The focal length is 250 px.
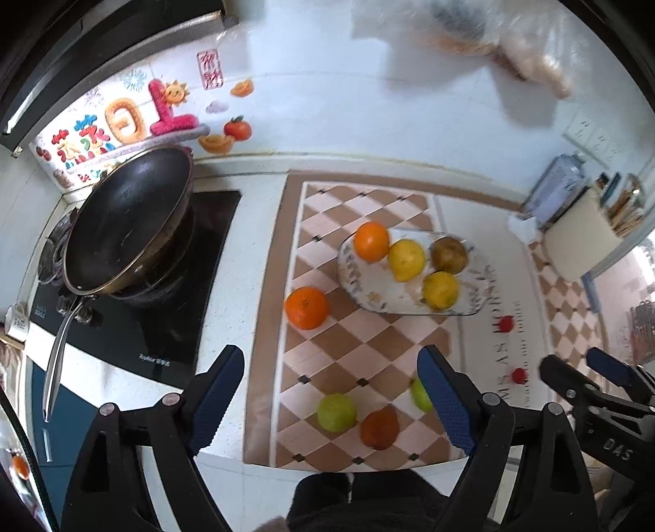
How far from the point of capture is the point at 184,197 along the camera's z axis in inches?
11.78

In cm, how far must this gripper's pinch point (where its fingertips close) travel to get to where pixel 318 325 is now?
22.4

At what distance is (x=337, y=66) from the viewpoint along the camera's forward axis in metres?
0.31

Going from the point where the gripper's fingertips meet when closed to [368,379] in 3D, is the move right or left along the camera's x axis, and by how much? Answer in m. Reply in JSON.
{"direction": "right", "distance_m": 0.058}

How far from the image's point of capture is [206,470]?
2.681 feet

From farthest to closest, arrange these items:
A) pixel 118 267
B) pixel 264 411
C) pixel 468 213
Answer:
pixel 468 213
pixel 118 267
pixel 264 411

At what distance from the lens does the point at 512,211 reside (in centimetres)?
51.0

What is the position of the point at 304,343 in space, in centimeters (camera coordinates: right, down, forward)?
(-3.6, 9.7, 36.3)

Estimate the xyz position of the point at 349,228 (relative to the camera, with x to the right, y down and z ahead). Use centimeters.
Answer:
(3.7, -9.2, 45.7)

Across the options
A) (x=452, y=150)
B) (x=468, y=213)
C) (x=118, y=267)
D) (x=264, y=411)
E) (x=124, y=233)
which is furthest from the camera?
(x=468, y=213)

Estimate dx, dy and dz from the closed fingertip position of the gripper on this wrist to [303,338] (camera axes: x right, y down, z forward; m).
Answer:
(-0.039, 0.055, 0.236)

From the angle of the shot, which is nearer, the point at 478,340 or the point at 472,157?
the point at 478,340

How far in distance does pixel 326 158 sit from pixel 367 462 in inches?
21.92

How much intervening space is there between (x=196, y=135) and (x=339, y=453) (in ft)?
2.12

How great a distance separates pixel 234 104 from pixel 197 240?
0.28 m

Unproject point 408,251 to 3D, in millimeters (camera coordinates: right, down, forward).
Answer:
(119, -40, 362)

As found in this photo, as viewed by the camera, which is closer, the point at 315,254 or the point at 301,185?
the point at 315,254

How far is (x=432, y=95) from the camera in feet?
1.10

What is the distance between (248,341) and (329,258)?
0.19 meters

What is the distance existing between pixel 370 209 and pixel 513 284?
0.34 metres

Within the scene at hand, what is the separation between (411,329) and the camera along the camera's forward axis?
37.6 cm

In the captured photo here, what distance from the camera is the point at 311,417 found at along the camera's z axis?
31.4 cm

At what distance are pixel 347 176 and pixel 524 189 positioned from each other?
0.48m

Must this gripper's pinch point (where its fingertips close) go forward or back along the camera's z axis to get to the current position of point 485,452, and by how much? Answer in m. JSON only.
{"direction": "back", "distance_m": 0.084}

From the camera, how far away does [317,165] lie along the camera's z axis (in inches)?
19.82

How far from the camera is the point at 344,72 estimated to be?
0.32 meters
